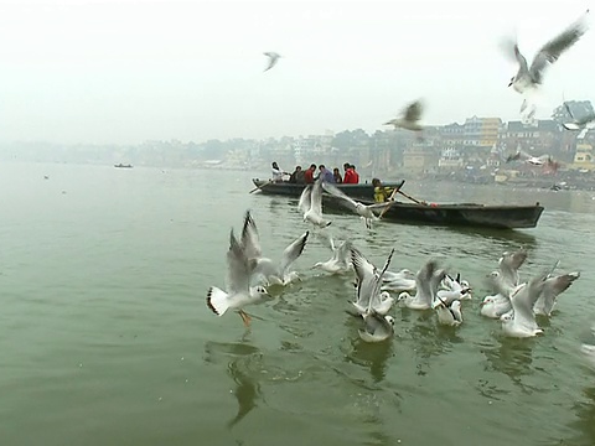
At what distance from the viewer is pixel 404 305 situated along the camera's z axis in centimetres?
848

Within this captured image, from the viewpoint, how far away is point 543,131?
61528 millimetres

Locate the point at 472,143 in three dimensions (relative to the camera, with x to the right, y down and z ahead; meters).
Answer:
(19.68, -8.96, 61.29)

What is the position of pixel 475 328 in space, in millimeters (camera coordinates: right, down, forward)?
(2542, 1514, 7809)

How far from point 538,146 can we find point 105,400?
49.3 meters

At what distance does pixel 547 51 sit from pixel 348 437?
7366mm

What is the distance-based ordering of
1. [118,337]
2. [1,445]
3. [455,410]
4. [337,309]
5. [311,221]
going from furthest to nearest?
[311,221] → [337,309] → [118,337] → [455,410] → [1,445]

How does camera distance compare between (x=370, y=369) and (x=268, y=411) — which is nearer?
(x=268, y=411)

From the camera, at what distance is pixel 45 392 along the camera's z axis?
5.50 metres

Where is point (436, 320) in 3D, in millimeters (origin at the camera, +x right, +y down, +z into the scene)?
(2034, 1419, 7974)

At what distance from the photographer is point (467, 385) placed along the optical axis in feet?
19.8

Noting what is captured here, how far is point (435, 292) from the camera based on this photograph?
8309mm

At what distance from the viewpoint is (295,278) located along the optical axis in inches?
395

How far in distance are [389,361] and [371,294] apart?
85cm

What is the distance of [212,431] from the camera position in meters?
4.92

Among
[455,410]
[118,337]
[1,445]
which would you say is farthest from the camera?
[118,337]

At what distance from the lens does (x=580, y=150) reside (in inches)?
2361

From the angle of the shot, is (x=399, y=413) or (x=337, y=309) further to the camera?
(x=337, y=309)

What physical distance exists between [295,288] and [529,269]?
6299mm

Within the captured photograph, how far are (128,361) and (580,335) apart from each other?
5.77 metres

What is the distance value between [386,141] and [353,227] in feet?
130

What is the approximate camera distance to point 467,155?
5893 cm

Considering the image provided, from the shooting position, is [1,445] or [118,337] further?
[118,337]
